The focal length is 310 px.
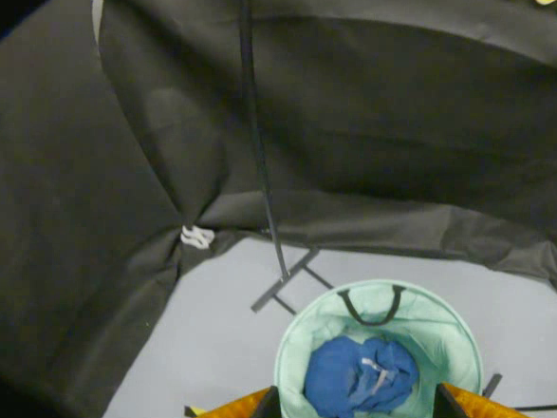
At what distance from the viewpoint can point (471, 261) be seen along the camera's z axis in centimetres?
94.8

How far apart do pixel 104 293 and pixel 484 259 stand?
4.688 ft

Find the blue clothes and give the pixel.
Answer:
(359, 378)

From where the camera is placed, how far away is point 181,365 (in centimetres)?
86.6

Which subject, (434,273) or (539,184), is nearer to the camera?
(539,184)

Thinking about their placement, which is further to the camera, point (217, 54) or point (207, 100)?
point (207, 100)

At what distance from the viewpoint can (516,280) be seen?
0.86 m

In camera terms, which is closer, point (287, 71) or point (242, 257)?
point (287, 71)

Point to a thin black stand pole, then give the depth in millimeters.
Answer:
(252, 105), 496 millimeters

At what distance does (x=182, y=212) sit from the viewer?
1.05m

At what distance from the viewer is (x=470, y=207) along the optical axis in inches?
30.75

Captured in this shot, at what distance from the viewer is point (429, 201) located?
0.82 m

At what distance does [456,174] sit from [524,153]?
7.74 inches

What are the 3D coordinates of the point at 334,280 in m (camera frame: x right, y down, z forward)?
(0.190, 0.280, 1.006)

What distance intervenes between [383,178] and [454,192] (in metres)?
0.21

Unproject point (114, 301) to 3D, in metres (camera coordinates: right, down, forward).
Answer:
(-0.660, 0.349, 1.002)

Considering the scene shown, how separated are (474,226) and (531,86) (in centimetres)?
59.1

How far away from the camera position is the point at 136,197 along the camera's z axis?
90.0cm

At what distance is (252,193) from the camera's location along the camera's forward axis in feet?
3.35

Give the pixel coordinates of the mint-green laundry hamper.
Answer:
(444,338)
